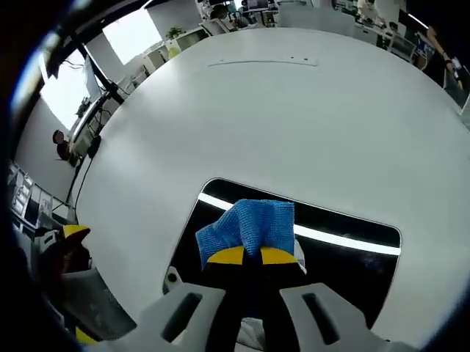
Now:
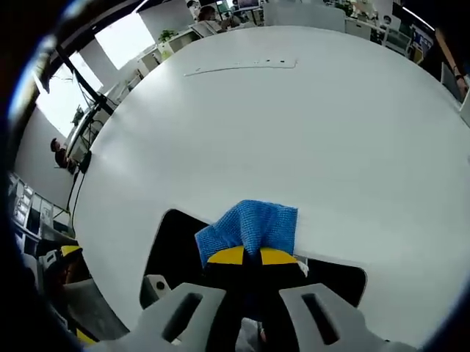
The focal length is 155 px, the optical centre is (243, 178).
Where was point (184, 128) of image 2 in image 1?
[214, 110]
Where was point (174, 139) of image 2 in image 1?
[203, 120]
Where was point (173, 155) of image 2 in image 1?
[204, 133]
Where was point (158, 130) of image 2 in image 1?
[182, 113]
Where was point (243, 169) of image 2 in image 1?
[283, 144]
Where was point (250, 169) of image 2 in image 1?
[289, 145]
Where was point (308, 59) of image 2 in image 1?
[322, 60]
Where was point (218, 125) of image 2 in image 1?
[250, 107]
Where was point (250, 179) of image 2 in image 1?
[291, 152]
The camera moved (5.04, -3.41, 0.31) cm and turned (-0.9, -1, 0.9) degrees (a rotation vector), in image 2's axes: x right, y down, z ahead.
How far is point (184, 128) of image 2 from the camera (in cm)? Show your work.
Same point in image 1: (214, 110)
Lens distortion: too large to triangulate
Depth by eye ≈ 23.2 cm
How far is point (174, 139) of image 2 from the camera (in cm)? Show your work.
Same point in image 1: (203, 120)
Lens distortion: too large to triangulate
Depth by eye ≈ 22.7 cm
